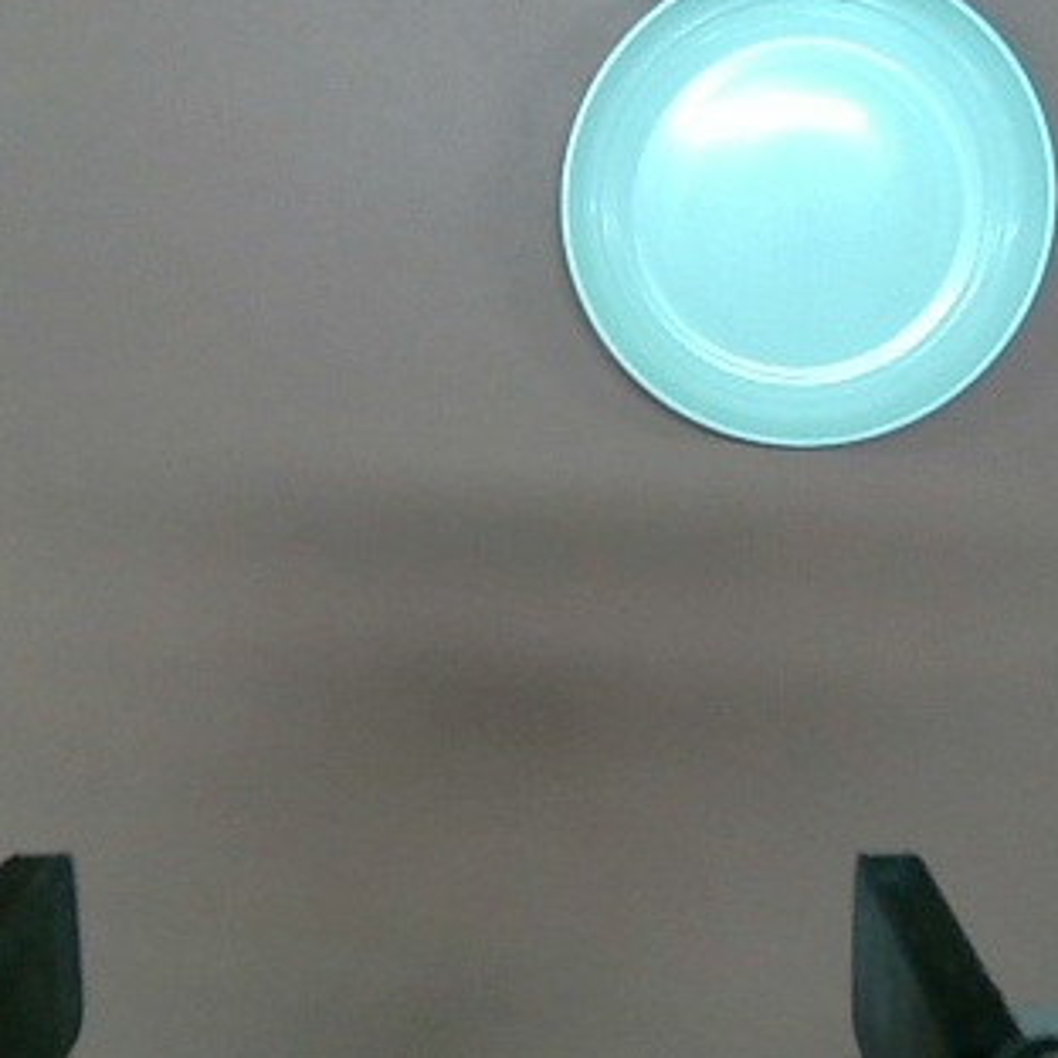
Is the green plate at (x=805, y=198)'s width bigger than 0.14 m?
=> yes
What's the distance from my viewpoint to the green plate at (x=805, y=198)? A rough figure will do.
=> 54 cm.
